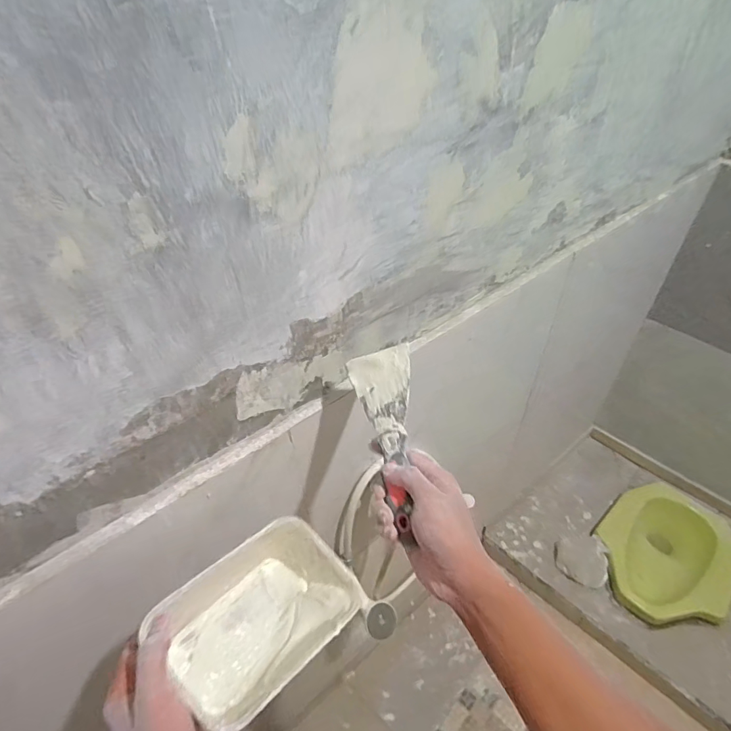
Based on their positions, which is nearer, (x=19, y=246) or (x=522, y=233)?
(x=19, y=246)

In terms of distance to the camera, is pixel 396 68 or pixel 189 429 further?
pixel 189 429

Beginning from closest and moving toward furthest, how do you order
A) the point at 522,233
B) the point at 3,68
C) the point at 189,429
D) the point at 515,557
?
the point at 3,68, the point at 189,429, the point at 522,233, the point at 515,557

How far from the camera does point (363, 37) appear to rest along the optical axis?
1.205 ft

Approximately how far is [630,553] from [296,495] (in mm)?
1354

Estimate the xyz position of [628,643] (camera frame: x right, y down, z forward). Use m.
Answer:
(0.730, 0.772, 1.279)

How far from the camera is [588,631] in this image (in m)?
1.326

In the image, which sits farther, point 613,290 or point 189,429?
point 613,290

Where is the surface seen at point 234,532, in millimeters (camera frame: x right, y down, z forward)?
(-162, 207, 570)

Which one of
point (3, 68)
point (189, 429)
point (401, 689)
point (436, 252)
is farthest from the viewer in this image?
point (401, 689)

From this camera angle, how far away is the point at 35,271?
30.3 cm

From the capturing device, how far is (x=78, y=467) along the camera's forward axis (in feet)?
1.310

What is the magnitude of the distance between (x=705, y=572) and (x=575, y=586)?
0.453 meters

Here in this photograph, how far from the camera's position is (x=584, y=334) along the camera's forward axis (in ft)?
4.959

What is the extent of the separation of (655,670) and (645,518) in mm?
447

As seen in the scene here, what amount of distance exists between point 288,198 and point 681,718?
5.351 feet

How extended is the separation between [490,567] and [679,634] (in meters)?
1.318

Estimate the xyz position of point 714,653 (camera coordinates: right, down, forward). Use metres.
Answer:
(0.956, 0.787, 1.260)

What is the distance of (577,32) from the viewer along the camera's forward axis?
537 millimetres

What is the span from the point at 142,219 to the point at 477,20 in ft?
1.182

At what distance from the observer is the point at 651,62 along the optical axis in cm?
68.0

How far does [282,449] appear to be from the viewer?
563mm

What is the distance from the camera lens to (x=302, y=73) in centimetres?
35.1
